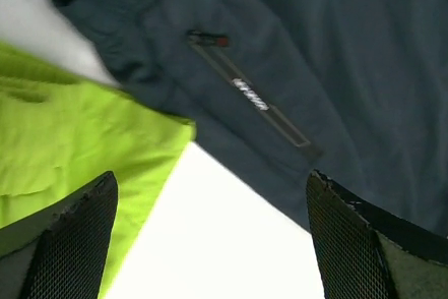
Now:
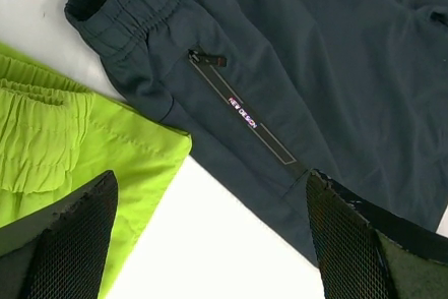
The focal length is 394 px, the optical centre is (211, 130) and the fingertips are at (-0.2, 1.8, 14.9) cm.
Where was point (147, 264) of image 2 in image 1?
[151, 255]
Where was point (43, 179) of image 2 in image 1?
[30, 180]
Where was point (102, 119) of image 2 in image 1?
[95, 109]
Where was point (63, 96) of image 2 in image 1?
[50, 89]
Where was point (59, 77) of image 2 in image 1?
[46, 68]
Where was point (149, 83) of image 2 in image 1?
[145, 68]
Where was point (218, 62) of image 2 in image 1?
[220, 42]
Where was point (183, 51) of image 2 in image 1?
[180, 32]
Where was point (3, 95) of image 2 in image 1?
out of view
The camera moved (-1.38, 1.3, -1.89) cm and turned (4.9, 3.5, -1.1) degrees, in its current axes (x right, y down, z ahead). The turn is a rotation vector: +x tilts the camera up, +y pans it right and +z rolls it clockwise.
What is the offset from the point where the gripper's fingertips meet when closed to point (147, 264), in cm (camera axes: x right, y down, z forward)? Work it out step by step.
Same point in image 1: (151, 255)
Lens distortion: small
Without the rotation = (151, 255) rotated by (-4.9, -3.5, 1.1) degrees = (121, 293)
Parallax in y = 293 - 264 = 29 px
Pixels from centre = 293 - 130 = 163 px
Depth = (focal length × move down - pixels from centre × move ahead) / parallax = (394 × 1.3 - 163 × (-1.89)) / 29 = (512.2 - (-308.07)) / 29 = 820.27 / 29 = 28.3 cm
Right of the camera = (x - centre x) × depth / focal length = (147 - 211) × 28.3 / 394 = -4.6 cm
Down from the camera = (y - centre y) × depth / focal length = (264 - 130) × 28.3 / 394 = 9.6 cm
Offset = (right, down, depth) - fingertips = (-4.6, 9.6, 28.3) - (-0.2, 1.8, 14.9) = (-4.4, 7.8, 13.4) cm
Between the fingers? no
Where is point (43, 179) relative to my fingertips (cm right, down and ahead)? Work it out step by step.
Same point in image 1: (30, 180)
Lens distortion: small
Without the rotation = (30, 180) rotated by (-4.9, -3.5, 1.1) degrees = (-4, 213)
Parallax in x = -4 - 43 = -47 px
Pixels from centre = -4 - 211 = -215 px
Depth = (focal length × move right - pixels from centre × move ahead) / parallax = (394 × (-1.38) - (-215) × (-1.89)) / (-47) = (-543.72 - 406.35) / (-47) = -950.07 / (-47) = 20.2 cm
Right of the camera = (x - centre x) × depth / focal length = (43 - 211) × 20.2 / 394 = -8.6 cm
Down from the camera = (y - centre y) × depth / focal length = (179 - 130) × 20.2 / 394 = 2.5 cm
Offset = (right, down, depth) - fingertips = (-8.6, 2.5, 20.2) - (-0.2, 1.8, 14.9) = (-8.4, 0.7, 5.3) cm
Between the fingers? no
